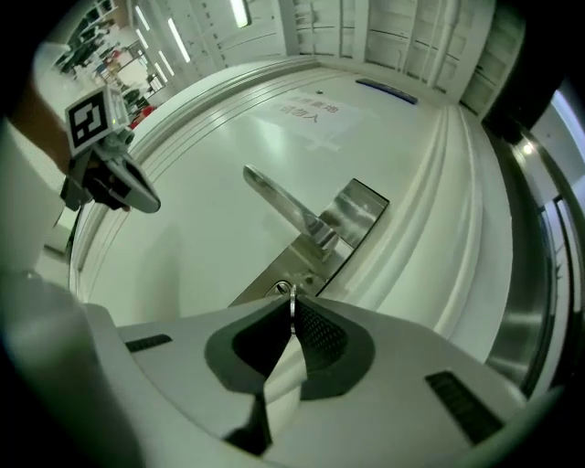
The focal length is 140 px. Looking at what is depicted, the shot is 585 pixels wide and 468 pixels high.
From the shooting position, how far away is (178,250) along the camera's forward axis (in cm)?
20.9

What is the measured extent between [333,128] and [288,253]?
311 millimetres

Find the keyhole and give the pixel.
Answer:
(279, 290)

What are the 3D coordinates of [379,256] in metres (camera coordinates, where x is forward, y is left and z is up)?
(0.155, -0.108, -0.032)

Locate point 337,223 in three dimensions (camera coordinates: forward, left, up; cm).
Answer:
(19.1, -6.3, 1.0)

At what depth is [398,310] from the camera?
0.368 ft

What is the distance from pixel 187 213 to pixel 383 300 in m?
0.34

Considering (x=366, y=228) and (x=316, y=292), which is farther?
(x=366, y=228)

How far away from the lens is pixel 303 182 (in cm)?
22.9

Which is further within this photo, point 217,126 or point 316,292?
point 217,126

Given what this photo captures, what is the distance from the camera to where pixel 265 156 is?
0.864ft

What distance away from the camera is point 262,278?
174 mm

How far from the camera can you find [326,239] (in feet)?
0.42

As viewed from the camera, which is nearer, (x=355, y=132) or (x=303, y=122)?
(x=355, y=132)

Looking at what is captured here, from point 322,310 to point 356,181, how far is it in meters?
0.21

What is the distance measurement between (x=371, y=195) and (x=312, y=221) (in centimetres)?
14.3

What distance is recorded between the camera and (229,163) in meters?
0.27

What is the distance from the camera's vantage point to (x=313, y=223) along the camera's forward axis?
12.7 cm
